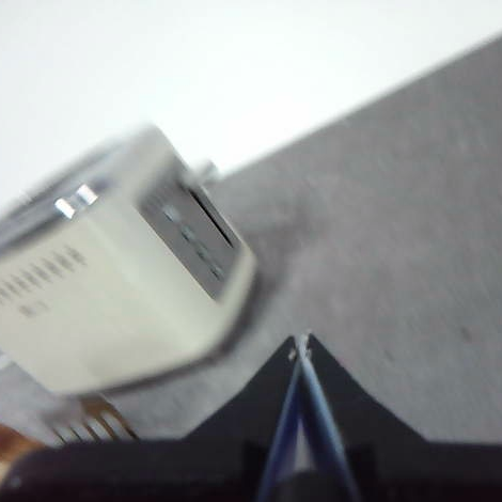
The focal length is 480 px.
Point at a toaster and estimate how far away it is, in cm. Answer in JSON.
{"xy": [111, 280], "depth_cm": 37.1}
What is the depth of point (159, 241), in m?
0.379
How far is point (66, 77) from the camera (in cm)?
76.5
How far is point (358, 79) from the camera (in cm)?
72.2
